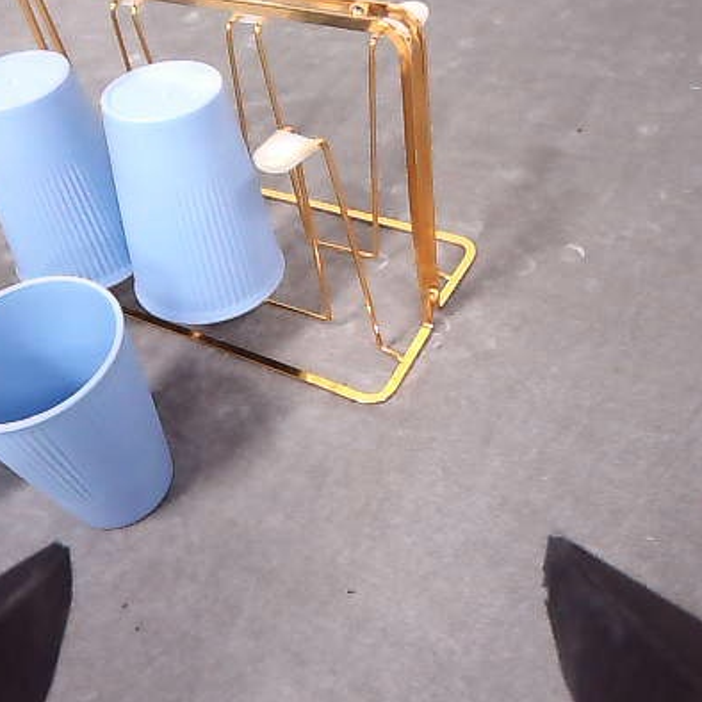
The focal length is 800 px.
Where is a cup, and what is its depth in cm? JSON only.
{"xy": [34, 373], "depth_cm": 37.4}
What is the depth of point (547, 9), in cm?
60.2
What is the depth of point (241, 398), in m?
0.430
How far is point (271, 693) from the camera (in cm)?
33.0
